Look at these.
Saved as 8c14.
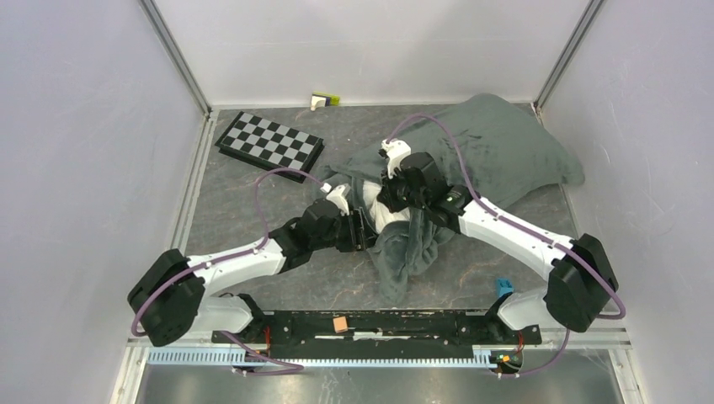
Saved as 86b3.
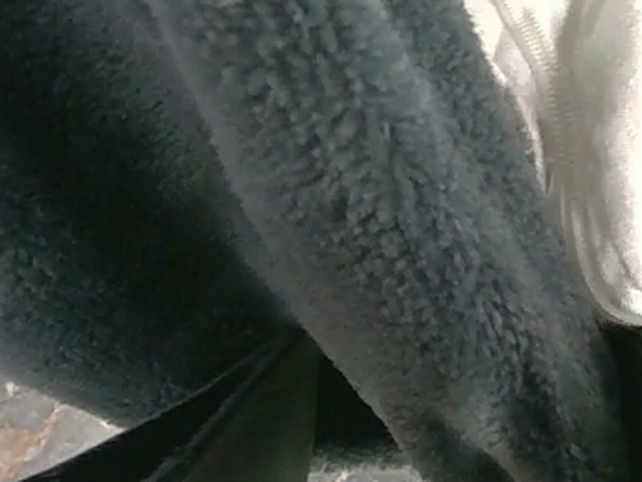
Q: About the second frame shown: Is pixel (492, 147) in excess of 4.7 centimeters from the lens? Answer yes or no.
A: yes
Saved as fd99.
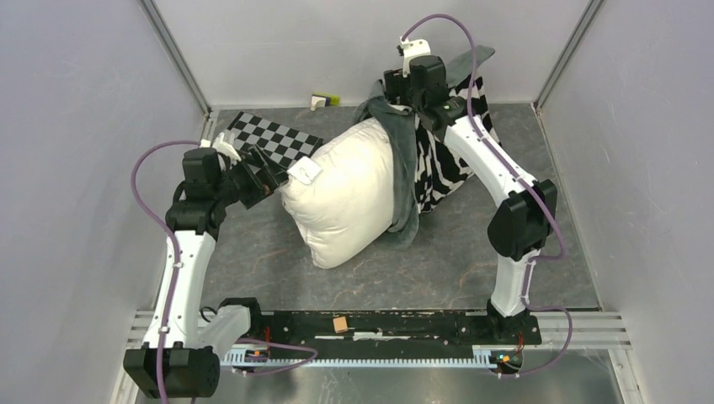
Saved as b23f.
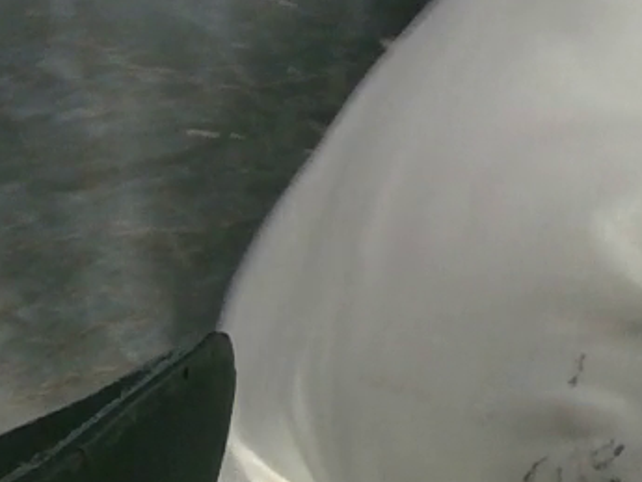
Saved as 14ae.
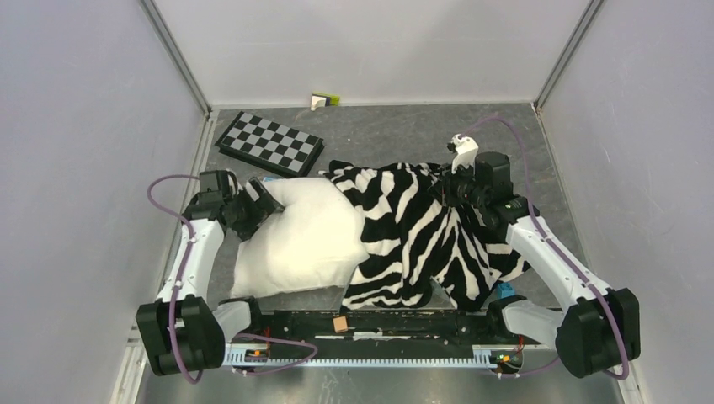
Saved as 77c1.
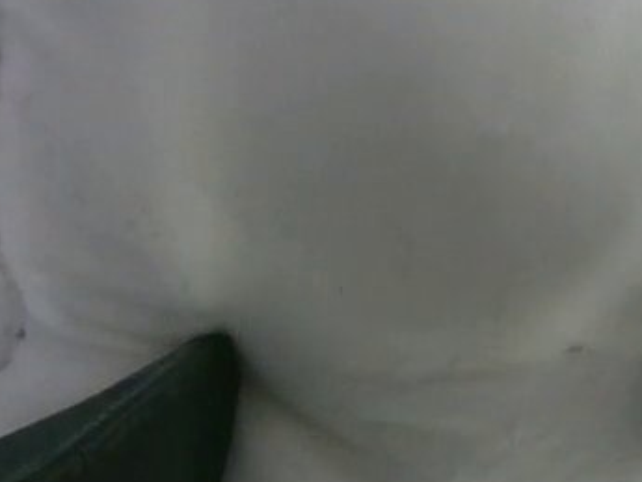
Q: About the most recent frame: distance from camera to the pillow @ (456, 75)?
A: approx. 13.0 centimeters
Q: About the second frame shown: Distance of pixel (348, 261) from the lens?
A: approx. 10.3 centimeters
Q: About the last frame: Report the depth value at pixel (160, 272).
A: approx. 14.2 centimeters
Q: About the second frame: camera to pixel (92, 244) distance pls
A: approx. 13.5 centimeters
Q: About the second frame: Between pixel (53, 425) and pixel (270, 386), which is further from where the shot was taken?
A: pixel (53, 425)
